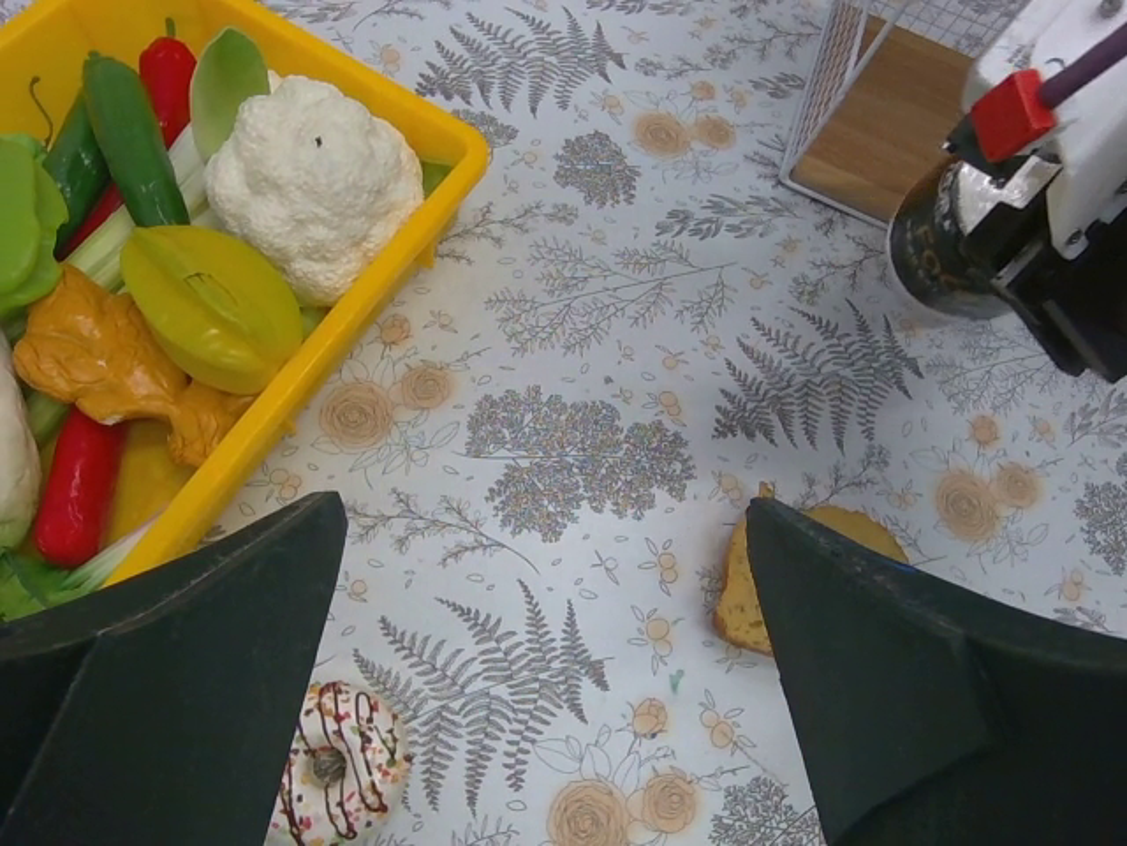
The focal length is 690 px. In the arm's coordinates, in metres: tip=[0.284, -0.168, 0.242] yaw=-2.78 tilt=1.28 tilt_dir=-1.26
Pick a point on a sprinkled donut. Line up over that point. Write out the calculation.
Sprinkled donut: pixel (337, 776)
Spot straight below the gripper: (464, 630)
Error right in the picture ≈ -0.052 m
Error up in the picture ≈ -0.065 m
Picture right, in the arm's axes = (cos(yaw), sin(yaw)) = (cos(-2.78), sin(-2.78)) = (-0.935, -0.354)
Picture up, in the arm's axes = (-sin(yaw), cos(yaw)) = (0.354, -0.935)
Move = error right * picture right + error up * picture up = -0.052 * (-0.935, -0.354) + (-0.065) * (0.354, -0.935) = (0.026, 0.079) m
New position = tip + move = (0.284, -0.168) + (0.026, 0.079) = (0.310, -0.089) m
Length of the move = sqrt(0.026^2 + 0.079^2) = 0.083 m
Already lined up (within 0.02 m)? 0.083 >= 0.02, so no
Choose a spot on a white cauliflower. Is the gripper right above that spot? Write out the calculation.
White cauliflower: pixel (319, 177)
Spot straight below the gripper: (464, 630)
Error right in the picture ≈ -0.086 m
Error up in the picture ≈ 0.192 m
Picture right, in the arm's axes = (cos(yaw), sin(yaw)) = (cos(-2.78), sin(-2.78)) = (-0.935, -0.354)
Picture up, in the arm's axes = (-sin(yaw), cos(yaw)) = (0.354, -0.935)
Move = error right * picture right + error up * picture up = -0.086 * (-0.935, -0.354) + 0.192 * (0.354, -0.935) = (0.148, -0.149) m
New position = tip + move = (0.284, -0.168) + (0.148, -0.149) = (0.432, -0.317) m
Length of the move = sqrt(0.148^2 + (-0.149)^2) = 0.210 m
Lined up (within 0.02 m)? 0.210 >= 0.02, so no
